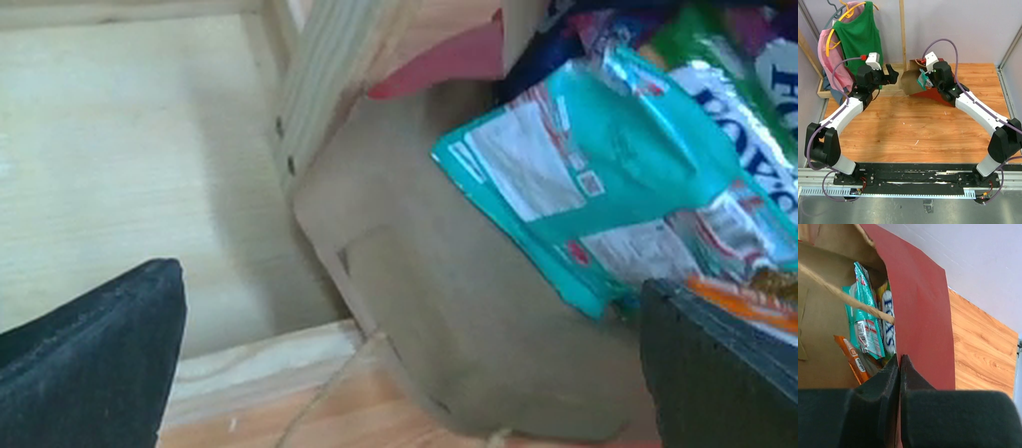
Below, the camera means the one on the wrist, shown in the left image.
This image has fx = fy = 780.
[INFO] fingertip-to-teal packet at pixel [611, 184] distance: 23.2 cm
